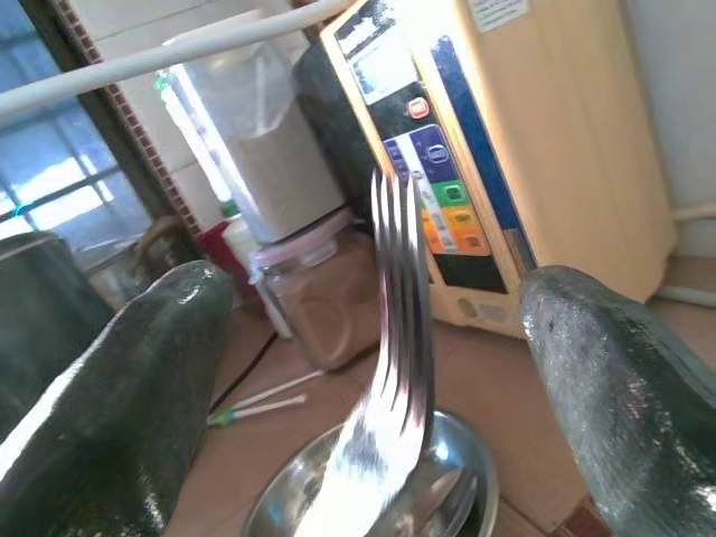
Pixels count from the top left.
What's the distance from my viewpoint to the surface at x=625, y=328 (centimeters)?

About 7.0 centimeters.

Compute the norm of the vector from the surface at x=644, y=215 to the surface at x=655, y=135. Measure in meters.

Roughly 0.071 meters.

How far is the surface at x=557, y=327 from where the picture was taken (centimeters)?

8.3 centimeters or so.

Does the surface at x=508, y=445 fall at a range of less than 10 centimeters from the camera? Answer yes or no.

no

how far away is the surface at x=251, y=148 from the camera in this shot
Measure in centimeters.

About 44.4 centimeters from the camera.

